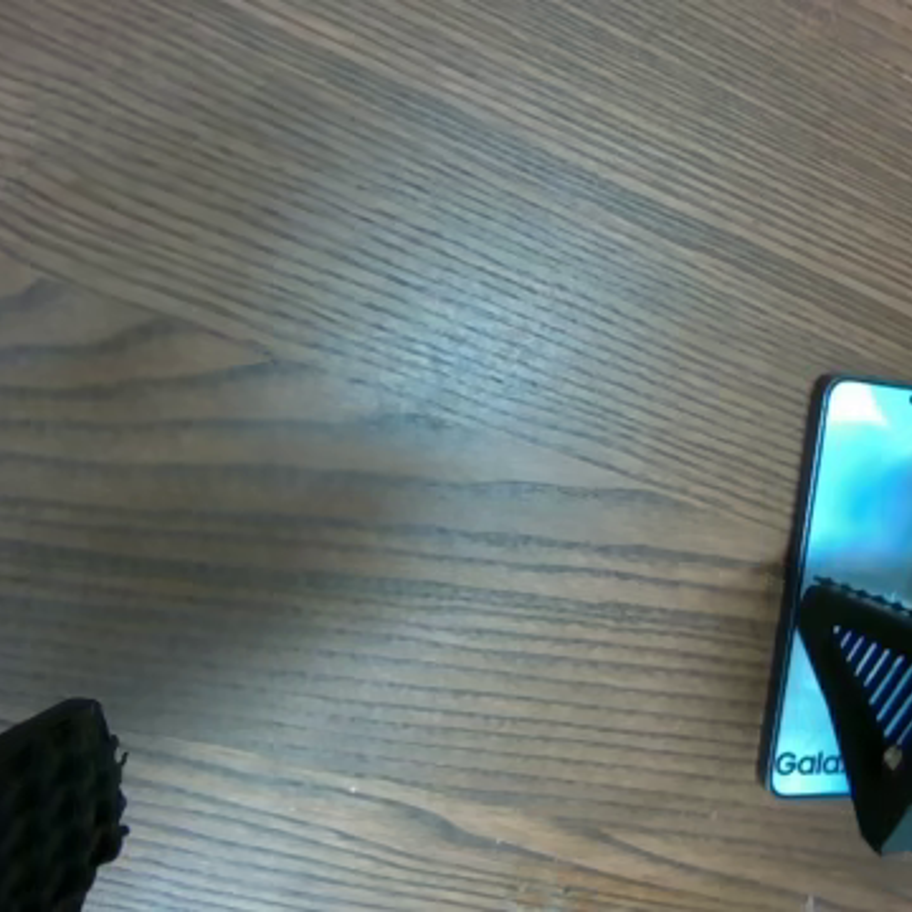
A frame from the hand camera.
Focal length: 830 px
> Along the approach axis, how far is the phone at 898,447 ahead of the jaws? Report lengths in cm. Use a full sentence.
The forward offset of the phone at 898,447 from the gripper's fingertips along the tool axis is 20.3 cm.
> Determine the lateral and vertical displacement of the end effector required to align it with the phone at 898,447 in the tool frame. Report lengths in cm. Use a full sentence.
The alignment correction needed for the phone at 898,447 in the tool frame is 14.0 cm right and 5.7 cm down.
